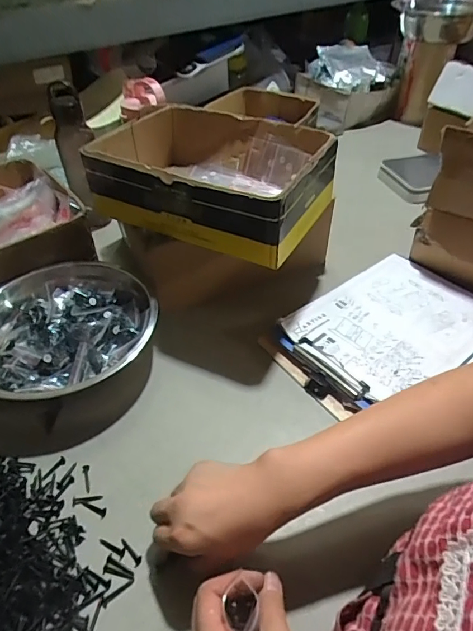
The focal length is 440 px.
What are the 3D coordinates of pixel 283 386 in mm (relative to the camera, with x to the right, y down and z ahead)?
(62, 94, 575)

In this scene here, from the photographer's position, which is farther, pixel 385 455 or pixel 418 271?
pixel 418 271

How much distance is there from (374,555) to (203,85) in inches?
42.00

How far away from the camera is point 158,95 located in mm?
898

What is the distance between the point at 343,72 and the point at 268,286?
0.889 m

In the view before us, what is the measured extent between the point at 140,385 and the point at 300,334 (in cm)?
23.4

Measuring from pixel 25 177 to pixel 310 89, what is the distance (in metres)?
0.807

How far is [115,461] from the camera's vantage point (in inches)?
19.60

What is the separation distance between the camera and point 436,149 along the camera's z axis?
1.100 meters

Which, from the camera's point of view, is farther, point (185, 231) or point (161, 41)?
point (161, 41)

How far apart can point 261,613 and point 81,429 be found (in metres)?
0.303

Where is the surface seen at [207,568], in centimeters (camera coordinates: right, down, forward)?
(-2.8, 24.3, 42.1)

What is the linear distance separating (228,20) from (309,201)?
0.714 meters

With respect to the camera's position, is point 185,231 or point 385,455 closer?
point 385,455

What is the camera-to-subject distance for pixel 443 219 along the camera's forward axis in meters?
0.671

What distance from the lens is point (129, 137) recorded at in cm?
66.6

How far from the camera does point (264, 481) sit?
0.374 metres

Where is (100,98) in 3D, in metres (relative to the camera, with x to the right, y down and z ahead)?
(-0.337, -0.539, 1.088)

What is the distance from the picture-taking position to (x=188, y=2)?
95.1 cm

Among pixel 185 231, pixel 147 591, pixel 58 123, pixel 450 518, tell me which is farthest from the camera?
pixel 58 123

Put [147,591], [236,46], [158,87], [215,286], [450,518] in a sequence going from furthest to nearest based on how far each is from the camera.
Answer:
[236,46], [158,87], [215,286], [147,591], [450,518]

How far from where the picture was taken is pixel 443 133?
62.3cm

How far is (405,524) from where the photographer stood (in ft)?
1.444
